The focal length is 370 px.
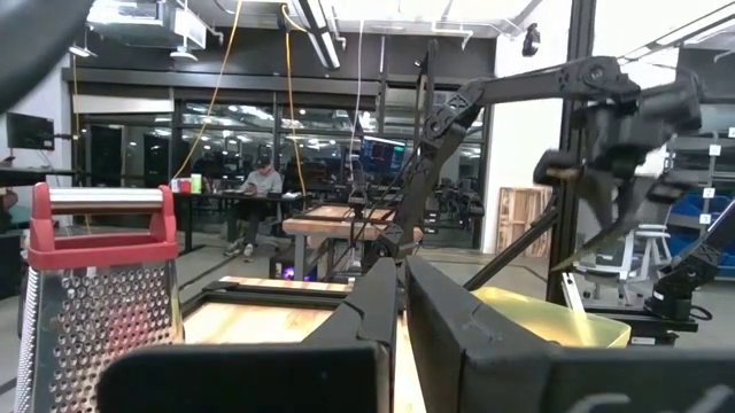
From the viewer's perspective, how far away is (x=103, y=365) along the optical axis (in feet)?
1.093

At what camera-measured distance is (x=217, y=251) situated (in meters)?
4.459

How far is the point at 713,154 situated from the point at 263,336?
542.8 cm

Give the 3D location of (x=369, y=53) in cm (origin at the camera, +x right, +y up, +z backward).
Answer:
(-0.9, 204.3, -483.1)

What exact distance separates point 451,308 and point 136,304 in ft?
1.224

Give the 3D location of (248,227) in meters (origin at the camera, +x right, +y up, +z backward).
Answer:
(-1.433, -0.208, -4.394)

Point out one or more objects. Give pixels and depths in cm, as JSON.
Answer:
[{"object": "person", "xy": [265, 180], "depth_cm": 439.4}]

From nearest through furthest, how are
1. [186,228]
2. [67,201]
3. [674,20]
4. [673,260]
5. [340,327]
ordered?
[340,327] < [67,201] < [673,260] < [674,20] < [186,228]

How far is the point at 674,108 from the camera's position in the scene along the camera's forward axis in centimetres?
45.2

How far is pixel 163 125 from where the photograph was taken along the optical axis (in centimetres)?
480.5

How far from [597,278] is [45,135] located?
5.074m

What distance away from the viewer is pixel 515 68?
15.193 ft

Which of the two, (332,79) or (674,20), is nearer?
(674,20)

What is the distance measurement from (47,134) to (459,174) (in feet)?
15.035

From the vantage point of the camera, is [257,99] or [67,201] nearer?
[67,201]

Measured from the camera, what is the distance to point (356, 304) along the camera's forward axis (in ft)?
0.243

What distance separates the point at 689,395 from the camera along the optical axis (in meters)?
0.037

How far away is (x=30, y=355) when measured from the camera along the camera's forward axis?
12.37 inches
